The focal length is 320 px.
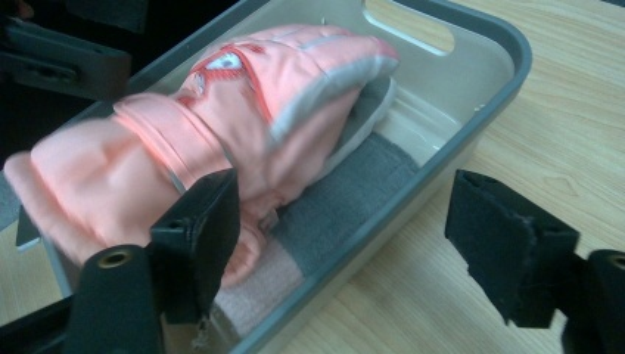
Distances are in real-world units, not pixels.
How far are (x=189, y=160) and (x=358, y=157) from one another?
0.143m

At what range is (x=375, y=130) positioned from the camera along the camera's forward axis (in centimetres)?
26.4

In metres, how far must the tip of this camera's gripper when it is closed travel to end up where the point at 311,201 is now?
0.129

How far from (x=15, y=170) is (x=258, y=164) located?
10.2 cm

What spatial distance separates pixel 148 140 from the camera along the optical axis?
145 mm

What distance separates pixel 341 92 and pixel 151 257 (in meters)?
0.141

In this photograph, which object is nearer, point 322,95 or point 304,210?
point 322,95

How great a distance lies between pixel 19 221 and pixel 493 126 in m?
0.421

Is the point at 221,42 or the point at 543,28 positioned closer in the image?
the point at 221,42

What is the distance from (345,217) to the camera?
23.0cm

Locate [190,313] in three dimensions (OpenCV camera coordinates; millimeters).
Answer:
(-27, 31, 72)

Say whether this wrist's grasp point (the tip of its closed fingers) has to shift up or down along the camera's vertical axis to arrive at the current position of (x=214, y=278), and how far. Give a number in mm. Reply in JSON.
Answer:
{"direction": "down", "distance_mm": 19}

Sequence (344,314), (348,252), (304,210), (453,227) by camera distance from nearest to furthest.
(453,227) → (348,252) → (344,314) → (304,210)

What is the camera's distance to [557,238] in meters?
0.065

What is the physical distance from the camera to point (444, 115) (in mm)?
256

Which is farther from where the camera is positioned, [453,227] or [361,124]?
[361,124]

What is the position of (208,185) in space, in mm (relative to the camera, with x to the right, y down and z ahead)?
(-29, 2, 91)

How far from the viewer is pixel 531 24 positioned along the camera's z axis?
294mm

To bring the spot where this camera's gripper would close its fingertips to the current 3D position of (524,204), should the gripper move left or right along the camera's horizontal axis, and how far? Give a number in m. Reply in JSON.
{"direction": "right", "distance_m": 0.042}

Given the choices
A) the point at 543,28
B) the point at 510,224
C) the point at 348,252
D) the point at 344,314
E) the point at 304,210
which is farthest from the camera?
the point at 543,28

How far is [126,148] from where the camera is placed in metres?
0.143

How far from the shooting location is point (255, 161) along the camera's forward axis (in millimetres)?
167

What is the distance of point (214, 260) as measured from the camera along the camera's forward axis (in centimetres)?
8.0

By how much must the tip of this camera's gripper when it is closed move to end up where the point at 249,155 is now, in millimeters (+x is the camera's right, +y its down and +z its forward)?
(-41, -17, 52)

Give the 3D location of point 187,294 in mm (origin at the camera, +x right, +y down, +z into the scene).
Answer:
(-28, 26, 71)

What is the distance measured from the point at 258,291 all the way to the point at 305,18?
228 millimetres

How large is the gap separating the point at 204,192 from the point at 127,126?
88 mm
